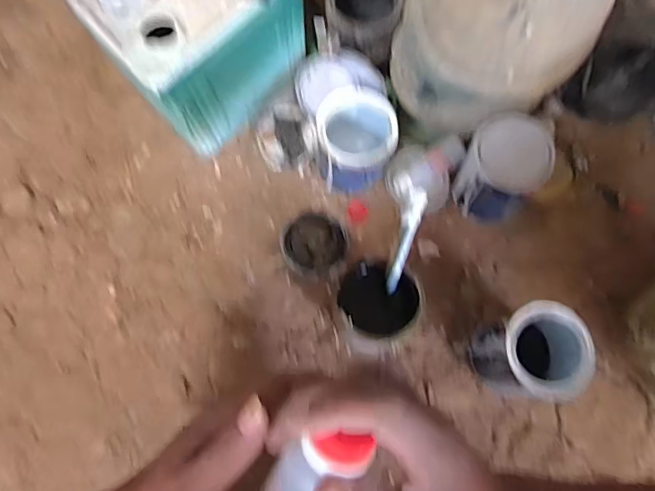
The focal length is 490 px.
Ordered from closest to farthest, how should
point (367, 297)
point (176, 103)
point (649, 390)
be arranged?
point (176, 103) → point (367, 297) → point (649, 390)

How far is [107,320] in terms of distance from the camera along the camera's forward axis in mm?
738

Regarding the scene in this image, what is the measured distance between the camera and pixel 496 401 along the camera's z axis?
72.5 centimetres

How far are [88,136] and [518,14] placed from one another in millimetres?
653

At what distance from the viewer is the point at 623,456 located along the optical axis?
73.3cm

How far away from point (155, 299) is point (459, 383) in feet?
1.560

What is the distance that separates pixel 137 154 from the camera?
784 mm

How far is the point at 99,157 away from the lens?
77.9 cm

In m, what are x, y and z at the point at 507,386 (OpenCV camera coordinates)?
(0.236, 0.185, 0.646)

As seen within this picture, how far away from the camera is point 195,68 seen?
55.6 centimetres

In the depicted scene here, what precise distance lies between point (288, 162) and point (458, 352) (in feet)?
1.292

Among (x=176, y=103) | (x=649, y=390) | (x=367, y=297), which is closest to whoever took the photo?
(x=176, y=103)

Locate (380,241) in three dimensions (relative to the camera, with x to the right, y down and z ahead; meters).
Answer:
(0.083, -0.006, 0.768)

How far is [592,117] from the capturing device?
0.853 m

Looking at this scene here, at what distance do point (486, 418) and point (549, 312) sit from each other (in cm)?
20.1

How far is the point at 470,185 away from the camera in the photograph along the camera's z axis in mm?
715

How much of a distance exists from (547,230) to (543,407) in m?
0.270

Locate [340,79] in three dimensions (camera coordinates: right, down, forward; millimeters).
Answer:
(19, -256, 750)

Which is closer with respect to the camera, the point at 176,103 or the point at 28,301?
the point at 176,103

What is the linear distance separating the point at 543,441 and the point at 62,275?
76.2 cm

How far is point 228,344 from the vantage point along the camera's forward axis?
728 mm

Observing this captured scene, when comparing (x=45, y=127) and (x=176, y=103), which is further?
(x=45, y=127)

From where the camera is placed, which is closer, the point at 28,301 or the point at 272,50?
the point at 272,50
